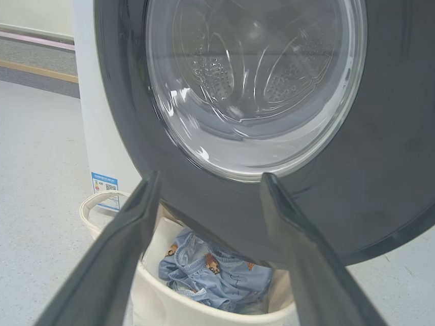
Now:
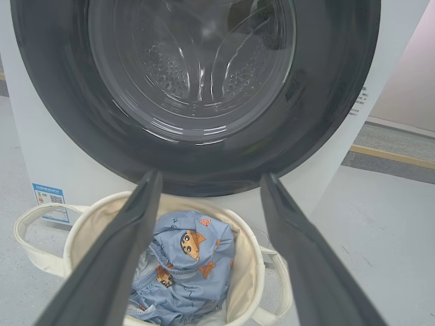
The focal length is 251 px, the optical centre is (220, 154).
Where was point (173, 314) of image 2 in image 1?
[222, 299]
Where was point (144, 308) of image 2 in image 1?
[195, 290]
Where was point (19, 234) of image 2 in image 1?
[84, 215]
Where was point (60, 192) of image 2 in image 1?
[115, 181]
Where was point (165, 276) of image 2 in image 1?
[213, 264]
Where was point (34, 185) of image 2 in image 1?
[93, 174]
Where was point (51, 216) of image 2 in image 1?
[104, 204]
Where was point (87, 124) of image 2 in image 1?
[146, 120]
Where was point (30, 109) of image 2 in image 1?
[95, 105]
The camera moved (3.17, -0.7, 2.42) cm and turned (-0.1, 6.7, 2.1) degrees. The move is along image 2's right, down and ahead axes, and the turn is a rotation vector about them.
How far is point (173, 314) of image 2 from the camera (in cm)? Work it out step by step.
Match in image 1: (222, 299)
Lens distortion: small
With the camera's turn undone = (222, 299) rotated by (0.1, -6.7, -2.1) degrees = (198, 299)
Disparity in x = 198 - 173 = 25 px
Pixels from centre = 198 - 220 = -22 px
Depth = (focal length · move right - pixels from centre · move ahead) / disparity = (251 · 3.17 - (-22) · 2.42) / 25 = (795.67 - (-53.24)) / 25 = 848.91 / 25 = 34.0 cm
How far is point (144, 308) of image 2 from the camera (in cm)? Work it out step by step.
Match in image 1: (195, 290)
Lens distortion: small
With the camera's turn undone = (195, 290) rotated by (0.1, -6.7, -2.1) degrees = (170, 293)
Disparity in x = 170 - 144 = 26 px
Pixels from centre = 170 - 220 = -50 px
Depth = (focal length · move right - pixels from centre · move ahead) / disparity = (251 · 3.17 - (-50) · 2.42) / 26 = (795.67 - (-121)) / 26 = 916.67 / 26 = 35.3 cm
